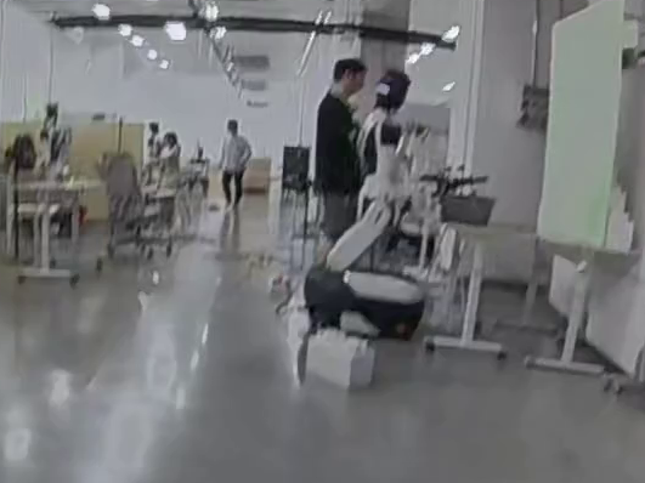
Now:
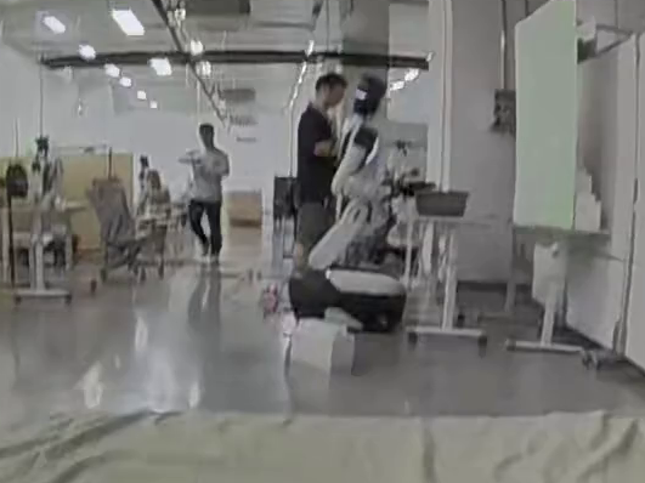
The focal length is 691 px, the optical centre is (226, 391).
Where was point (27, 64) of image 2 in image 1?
[37, 23]
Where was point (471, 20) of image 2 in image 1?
[503, 8]
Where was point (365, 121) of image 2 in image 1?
[388, 117]
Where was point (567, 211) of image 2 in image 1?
[599, 229]
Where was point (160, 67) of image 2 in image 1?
[175, 31]
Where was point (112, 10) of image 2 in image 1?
out of view
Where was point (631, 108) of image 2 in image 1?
out of view
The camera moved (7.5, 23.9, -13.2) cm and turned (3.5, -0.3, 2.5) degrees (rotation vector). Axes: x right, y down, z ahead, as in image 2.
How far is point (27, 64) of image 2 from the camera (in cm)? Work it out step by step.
In image 1: (37, 23)
Lens distortion: too large to triangulate
Depth ~ 725.4 cm
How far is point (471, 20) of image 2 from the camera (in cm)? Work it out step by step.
In image 1: (503, 8)
Lens distortion: too large to triangulate
Depth ~ 524.7 cm
